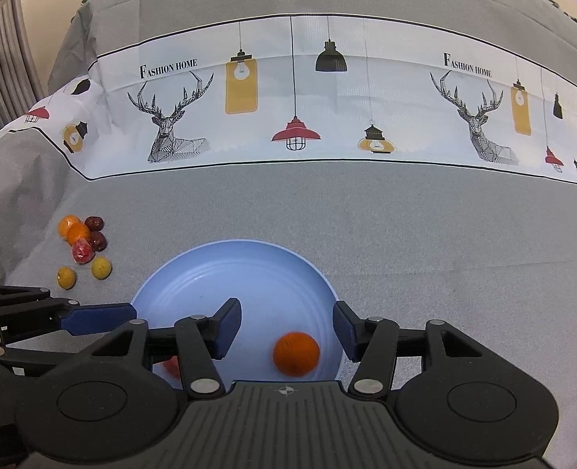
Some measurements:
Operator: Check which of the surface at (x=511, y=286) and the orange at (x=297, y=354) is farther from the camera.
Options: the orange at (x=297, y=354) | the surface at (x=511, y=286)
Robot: the surface at (x=511, y=286)
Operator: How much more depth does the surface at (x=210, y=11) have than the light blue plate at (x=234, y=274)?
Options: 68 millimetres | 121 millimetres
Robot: 121 millimetres
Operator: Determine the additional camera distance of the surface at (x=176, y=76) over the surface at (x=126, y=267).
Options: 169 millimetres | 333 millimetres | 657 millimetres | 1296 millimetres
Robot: 169 millimetres
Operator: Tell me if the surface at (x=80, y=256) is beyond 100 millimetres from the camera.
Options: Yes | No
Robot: Yes
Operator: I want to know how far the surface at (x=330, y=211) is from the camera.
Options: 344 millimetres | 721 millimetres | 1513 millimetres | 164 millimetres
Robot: 344 millimetres
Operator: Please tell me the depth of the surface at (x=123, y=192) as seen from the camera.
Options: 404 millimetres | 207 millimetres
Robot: 404 millimetres
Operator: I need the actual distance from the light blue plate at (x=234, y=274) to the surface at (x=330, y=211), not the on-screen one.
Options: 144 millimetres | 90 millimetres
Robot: 144 millimetres
